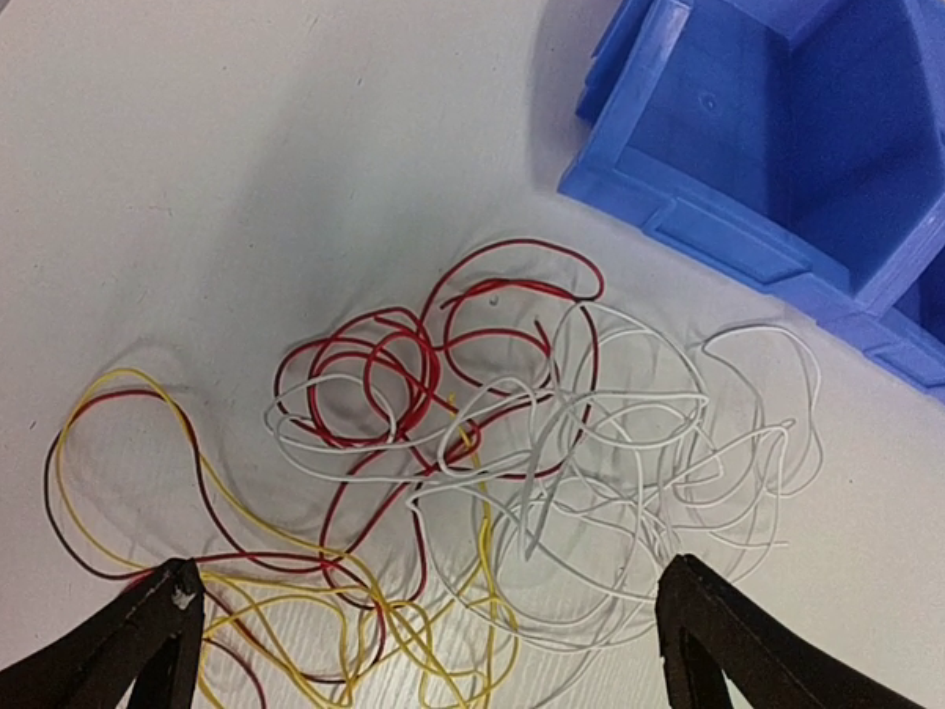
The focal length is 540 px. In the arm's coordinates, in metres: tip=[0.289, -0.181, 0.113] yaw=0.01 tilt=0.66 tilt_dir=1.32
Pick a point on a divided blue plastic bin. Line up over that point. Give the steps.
Divided blue plastic bin: pixel (766, 102)
Going straight down, the gripper lands at: (377, 510)
Error right in the picture ~ 0.231 m
Error up in the picture ~ 0.219 m
Picture right, in the arm's axes = (cos(yaw), sin(yaw)) = (cos(0.01), sin(0.01)) = (1.000, 0.010)
Picture up, in the arm's axes = (-sin(yaw), cos(yaw)) = (-0.010, 1.000)
Move = error right * picture right + error up * picture up = 0.231 * (1.000, 0.010) + 0.219 * (-0.010, 1.000) = (0.229, 0.221) m
Target = tip + move = (0.289, -0.181) + (0.229, 0.221) = (0.518, 0.040) m
Length of the move = sqrt(0.229**2 + 0.221**2) = 0.318 m
Already lined up (within 0.02 m)? 0.318 >= 0.02, so no
